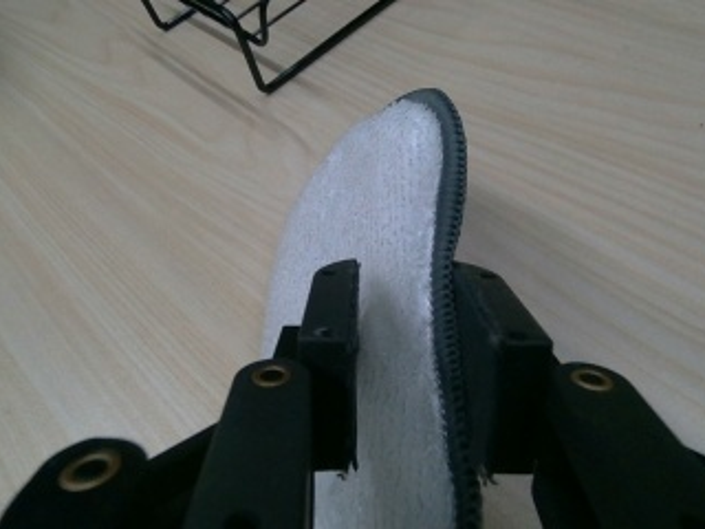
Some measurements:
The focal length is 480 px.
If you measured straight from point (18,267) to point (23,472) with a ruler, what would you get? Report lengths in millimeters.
95 mm
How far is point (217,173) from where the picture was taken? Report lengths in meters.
0.23 m
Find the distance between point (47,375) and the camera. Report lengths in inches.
7 in
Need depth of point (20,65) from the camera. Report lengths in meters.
0.31 m
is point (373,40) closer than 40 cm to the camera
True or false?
true
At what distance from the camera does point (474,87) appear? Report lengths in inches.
9 in
